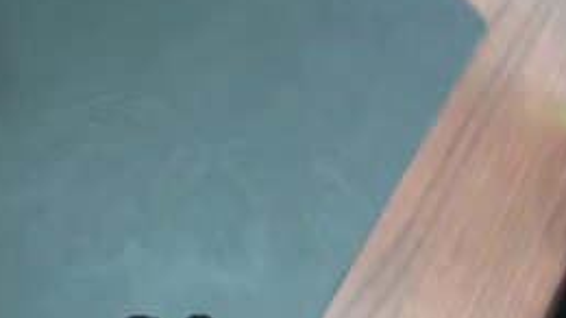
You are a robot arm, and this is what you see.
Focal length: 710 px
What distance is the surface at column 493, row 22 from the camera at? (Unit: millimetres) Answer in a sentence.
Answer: From the viewpoint of this photo, the surface at column 493, row 22 is 372 mm away.
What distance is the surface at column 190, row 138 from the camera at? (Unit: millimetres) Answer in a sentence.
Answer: From the viewpoint of this photo, the surface at column 190, row 138 is 169 mm away.
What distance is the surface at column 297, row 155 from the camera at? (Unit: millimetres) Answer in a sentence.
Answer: From the viewpoint of this photo, the surface at column 297, row 155 is 189 mm away.
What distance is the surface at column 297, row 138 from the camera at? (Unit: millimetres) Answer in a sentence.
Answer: From the viewpoint of this photo, the surface at column 297, row 138 is 189 mm away.
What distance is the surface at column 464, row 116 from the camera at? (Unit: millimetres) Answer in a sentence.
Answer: From the viewpoint of this photo, the surface at column 464, row 116 is 365 mm away.
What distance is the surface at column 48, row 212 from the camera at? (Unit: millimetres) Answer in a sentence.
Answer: From the viewpoint of this photo, the surface at column 48, row 212 is 151 mm away.
